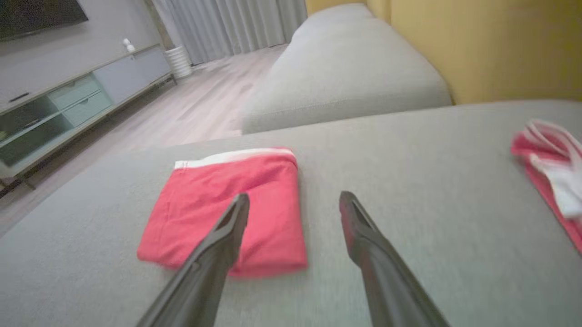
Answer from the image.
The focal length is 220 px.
Operator: Which of the two, the spot at pixel (198, 179) or the spot at pixel (459, 263), is further from the camera? Return JSON.
Robot: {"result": "spot at pixel (198, 179)"}
Operator: Estimate how far the spot at pixel (198, 179) lies from the spot at pixel (307, 20) in the physical scene. Report lengths in inches. Return JSON.
Robot: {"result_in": 86.9}
Operator: Say whether the spot at pixel (307, 20) is located less than 200 in from the camera that shot this. Return JSON.
Robot: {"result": true}
Operator: closest to cam between the spot at pixel (446, 238) and the spot at pixel (389, 148)? Return JSON.
Robot: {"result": "spot at pixel (446, 238)"}
Operator: What's the z-distance of the spot at pixel (256, 76) from the camera? Report lengths in inches. Return JSON.
Robot: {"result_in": 89.3}
Operator: Along the viewing direction, how far away is the spot at pixel (412, 167)? Report lengths in inches. Return JSON.
Robot: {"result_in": 10.2}
